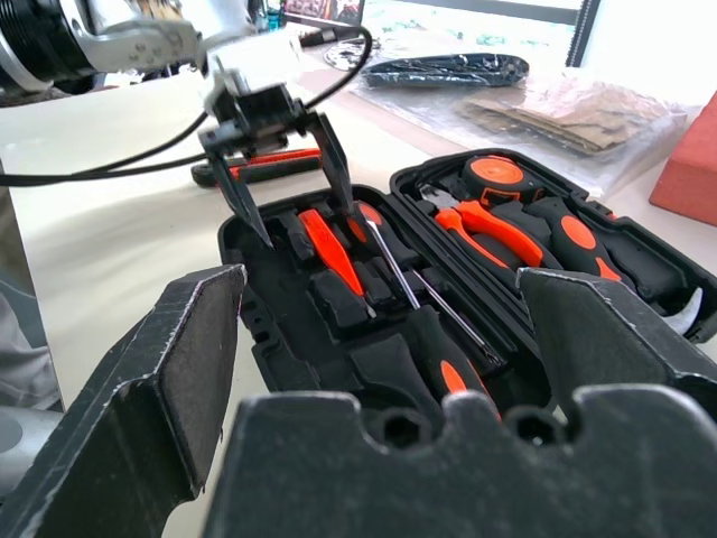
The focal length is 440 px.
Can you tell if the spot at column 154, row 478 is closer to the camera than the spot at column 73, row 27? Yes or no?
yes

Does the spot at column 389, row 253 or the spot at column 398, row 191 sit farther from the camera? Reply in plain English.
That's the spot at column 398, row 191.

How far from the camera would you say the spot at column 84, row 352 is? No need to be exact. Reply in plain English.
It's about 28 centimetres away.

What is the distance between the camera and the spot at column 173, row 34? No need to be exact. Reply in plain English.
The camera is 28 centimetres from the spot at column 173, row 34.

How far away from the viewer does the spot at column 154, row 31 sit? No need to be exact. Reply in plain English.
28 centimetres, roughly.

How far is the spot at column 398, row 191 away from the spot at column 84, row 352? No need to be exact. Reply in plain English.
Approximately 25 centimetres.

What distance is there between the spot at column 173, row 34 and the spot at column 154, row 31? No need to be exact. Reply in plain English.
~1 centimetre

